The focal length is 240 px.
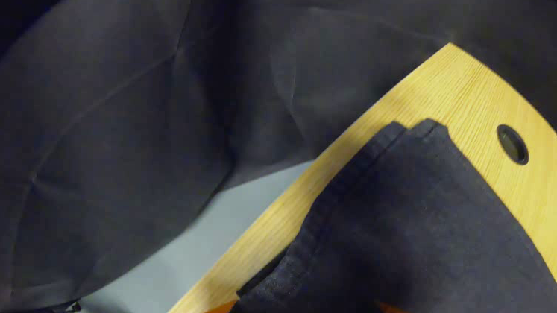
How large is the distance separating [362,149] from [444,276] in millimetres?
144

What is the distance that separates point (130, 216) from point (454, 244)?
2.410 ft

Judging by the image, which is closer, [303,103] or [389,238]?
[389,238]

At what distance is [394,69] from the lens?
481mm

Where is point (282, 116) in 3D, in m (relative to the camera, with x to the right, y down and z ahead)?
(0.009, -0.142, 0.733)

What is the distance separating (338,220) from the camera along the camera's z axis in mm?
171

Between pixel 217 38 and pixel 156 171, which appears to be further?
pixel 156 171

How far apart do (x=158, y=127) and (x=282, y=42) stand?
34.0 centimetres

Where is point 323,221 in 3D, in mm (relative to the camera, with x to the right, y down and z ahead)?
(34, 55, 171)

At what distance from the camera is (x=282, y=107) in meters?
0.700

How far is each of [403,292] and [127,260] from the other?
1016 millimetres

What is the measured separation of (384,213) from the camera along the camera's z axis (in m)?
0.170

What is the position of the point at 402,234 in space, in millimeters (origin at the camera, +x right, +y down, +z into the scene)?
(98, 66, 160)

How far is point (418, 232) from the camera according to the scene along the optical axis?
0.159 meters

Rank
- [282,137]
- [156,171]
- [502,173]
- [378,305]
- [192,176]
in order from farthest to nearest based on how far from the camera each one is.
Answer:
[282,137] > [192,176] > [156,171] > [502,173] > [378,305]

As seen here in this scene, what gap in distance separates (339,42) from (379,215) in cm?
47.9

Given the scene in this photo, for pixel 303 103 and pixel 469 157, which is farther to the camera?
pixel 303 103

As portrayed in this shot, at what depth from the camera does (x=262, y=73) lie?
0.568m

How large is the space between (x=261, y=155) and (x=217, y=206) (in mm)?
322

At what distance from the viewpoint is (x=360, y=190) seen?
18.1 cm

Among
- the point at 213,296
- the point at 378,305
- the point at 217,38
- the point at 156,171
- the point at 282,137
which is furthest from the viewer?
the point at 282,137

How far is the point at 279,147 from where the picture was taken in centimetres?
85.4

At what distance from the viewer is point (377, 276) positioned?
0.146 metres
